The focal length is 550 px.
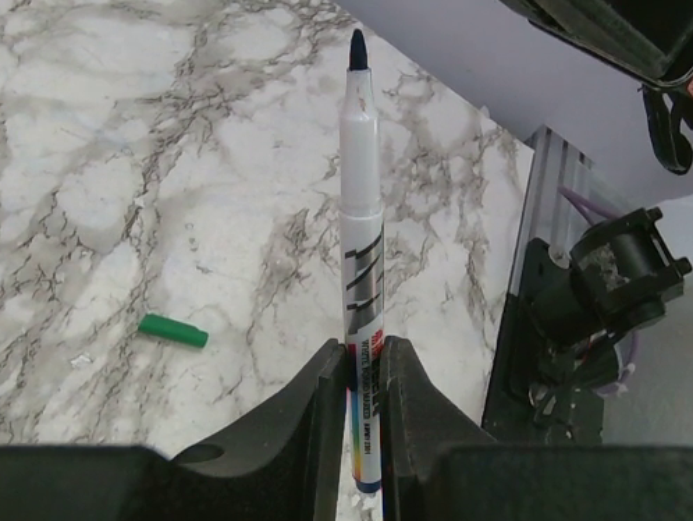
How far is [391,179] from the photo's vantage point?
1.740 ft

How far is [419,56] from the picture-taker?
27.08 inches

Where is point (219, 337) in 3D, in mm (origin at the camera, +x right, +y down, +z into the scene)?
(-85, 52, 372)

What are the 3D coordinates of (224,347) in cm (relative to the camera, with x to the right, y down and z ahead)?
(-8.1, 5.8, 37.0)

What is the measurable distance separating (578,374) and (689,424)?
16.9 centimetres

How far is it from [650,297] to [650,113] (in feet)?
0.752

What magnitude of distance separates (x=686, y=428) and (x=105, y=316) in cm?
56.4

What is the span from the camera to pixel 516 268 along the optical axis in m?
0.546

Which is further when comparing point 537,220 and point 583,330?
point 537,220

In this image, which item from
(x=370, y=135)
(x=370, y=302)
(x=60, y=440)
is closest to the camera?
(x=370, y=135)

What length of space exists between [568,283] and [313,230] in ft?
0.760

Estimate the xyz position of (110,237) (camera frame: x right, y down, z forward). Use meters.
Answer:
(-0.155, -0.015, 0.374)

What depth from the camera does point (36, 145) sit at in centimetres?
38.5

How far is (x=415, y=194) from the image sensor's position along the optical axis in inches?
21.10

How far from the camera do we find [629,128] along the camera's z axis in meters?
0.672

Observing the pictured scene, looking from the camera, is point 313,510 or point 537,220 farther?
point 537,220

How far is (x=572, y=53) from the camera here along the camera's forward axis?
63.2 cm

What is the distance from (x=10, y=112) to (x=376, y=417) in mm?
368

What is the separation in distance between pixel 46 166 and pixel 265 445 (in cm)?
36.6

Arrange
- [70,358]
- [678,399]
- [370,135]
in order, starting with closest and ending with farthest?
1. [370,135]
2. [70,358]
3. [678,399]

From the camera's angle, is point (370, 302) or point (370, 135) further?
point (370, 302)

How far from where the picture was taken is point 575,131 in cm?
69.8

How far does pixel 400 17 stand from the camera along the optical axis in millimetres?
664
